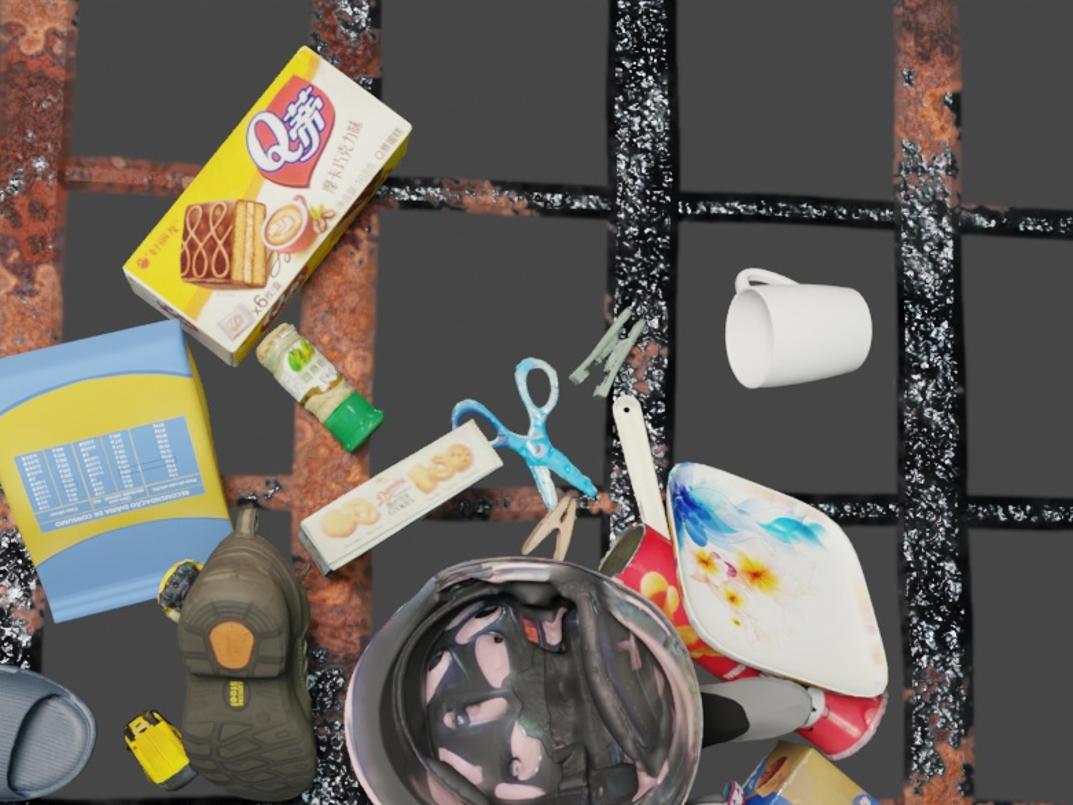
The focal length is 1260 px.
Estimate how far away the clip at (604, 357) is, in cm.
102.6
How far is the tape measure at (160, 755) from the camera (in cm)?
94.5
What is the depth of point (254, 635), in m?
0.876
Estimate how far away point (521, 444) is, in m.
1.012
